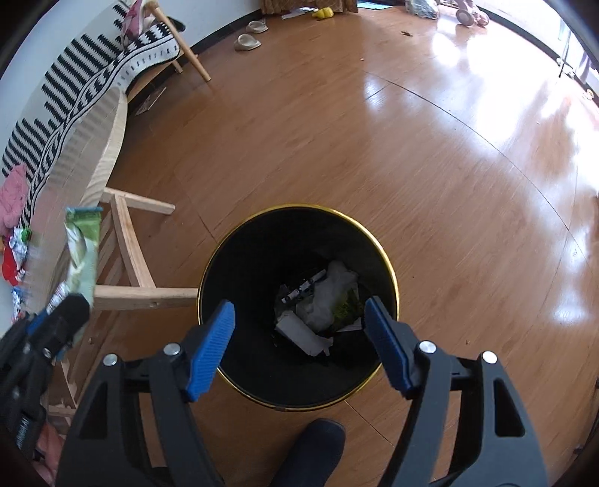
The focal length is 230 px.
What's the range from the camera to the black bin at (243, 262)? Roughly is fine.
The black bin at (243, 262) sits about 0.34 metres away.

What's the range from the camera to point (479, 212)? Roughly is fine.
Point (479, 212) sits about 0.44 metres away.

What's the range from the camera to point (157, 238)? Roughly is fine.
Point (157, 238) sits about 0.68 metres away.

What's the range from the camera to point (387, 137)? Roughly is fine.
Point (387, 137) sits about 0.57 metres away.

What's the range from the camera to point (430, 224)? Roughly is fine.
Point (430, 224) sits about 0.47 metres away.

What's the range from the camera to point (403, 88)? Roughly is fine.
Point (403, 88) sits about 0.61 metres away.

